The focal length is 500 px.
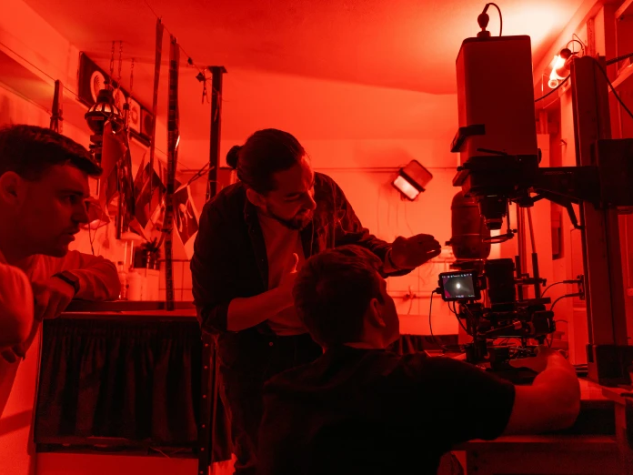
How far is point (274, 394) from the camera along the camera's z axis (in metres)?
0.83

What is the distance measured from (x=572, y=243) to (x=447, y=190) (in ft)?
7.64

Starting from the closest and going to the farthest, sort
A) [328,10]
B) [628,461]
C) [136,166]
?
[628,461], [328,10], [136,166]

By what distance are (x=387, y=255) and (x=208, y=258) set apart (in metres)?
0.47

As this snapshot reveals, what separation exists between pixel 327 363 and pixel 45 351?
1892 millimetres

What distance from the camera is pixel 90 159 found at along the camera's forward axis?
1210 mm

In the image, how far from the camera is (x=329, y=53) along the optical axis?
3.04m

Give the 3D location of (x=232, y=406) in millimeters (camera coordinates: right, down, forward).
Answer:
(-218, 439, 1319)

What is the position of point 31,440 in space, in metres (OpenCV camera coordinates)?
(-1.23, 0.88, 2.22)

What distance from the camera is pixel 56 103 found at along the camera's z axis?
269 cm

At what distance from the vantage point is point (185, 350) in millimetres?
2180

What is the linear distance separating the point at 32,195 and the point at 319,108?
316 cm

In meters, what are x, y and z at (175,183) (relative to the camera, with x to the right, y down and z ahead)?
(-0.63, -0.24, 2.27)

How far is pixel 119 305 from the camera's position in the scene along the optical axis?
1612 mm

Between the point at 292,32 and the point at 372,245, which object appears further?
the point at 292,32

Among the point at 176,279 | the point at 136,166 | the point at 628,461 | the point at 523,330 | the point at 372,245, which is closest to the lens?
the point at 628,461

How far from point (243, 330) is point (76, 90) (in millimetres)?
2391

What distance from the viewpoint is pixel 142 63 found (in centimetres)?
324

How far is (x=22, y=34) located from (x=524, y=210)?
110 inches

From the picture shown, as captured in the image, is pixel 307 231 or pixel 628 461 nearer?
pixel 628 461

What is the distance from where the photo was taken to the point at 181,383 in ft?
7.04

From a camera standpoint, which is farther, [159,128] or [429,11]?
[159,128]

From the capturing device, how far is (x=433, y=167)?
4.73 m
